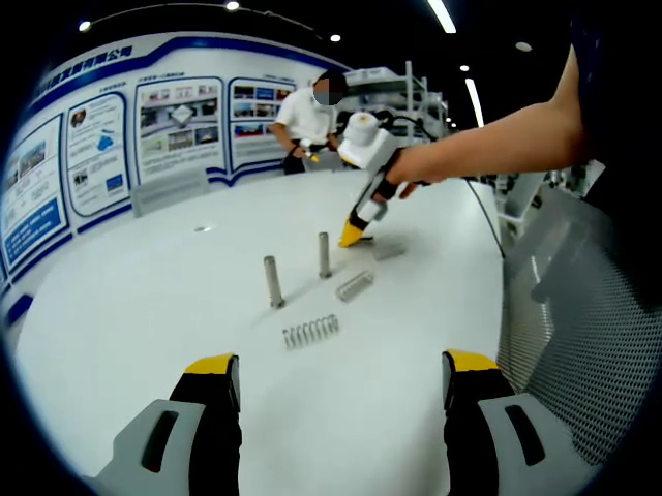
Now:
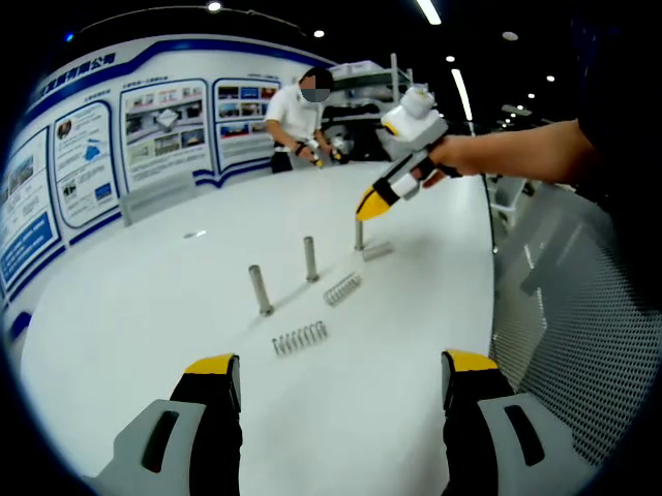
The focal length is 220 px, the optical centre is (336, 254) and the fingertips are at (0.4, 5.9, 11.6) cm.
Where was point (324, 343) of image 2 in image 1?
[334, 338]
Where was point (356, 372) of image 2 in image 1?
[366, 367]
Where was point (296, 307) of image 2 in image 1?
[307, 301]
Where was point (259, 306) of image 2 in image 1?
[270, 298]
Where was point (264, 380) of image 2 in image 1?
[272, 371]
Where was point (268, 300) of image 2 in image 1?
[280, 292]
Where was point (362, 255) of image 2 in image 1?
[374, 255]
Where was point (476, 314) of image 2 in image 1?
[483, 317]
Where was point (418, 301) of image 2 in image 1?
[428, 301]
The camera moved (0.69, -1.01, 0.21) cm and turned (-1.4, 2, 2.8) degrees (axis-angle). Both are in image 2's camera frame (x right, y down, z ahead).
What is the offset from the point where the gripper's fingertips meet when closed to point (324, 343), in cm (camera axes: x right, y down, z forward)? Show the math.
Match in image 1: (334, 338)
Lens distortion: too large to triangulate
Depth by eye ~ 19.0 cm
Right of the camera ~ -1.2 cm
Down from the camera ~ 8.3 cm
Offset = (right, down, depth) - fingertips = (-1.2, 8.3, 19.0) - (0.4, 5.9, 11.6) = (-1.6, 2.4, 7.4) cm
Between the fingers? no
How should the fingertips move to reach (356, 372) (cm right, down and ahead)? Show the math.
Match in image 1: (366, 367)
Lens distortion: too large to triangulate
Depth by eye ~ 16.1 cm
Right of the camera ~ 1.6 cm
Down from the camera ~ 9.7 cm
Offset = (right, down, depth) - fingertips = (1.6, 9.7, 16.1) - (0.4, 5.9, 11.6) = (1.2, 3.8, 4.5) cm
Between the fingers? no
